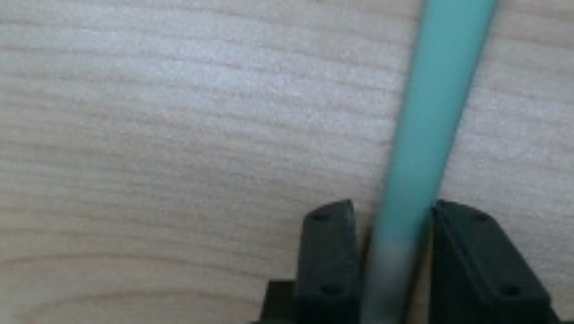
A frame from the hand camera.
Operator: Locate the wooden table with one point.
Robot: x=46, y=94
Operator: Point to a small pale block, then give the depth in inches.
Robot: I can't answer that: there isn't a small pale block in the photo.
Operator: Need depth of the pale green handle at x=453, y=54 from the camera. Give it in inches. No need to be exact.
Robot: ~4 inches
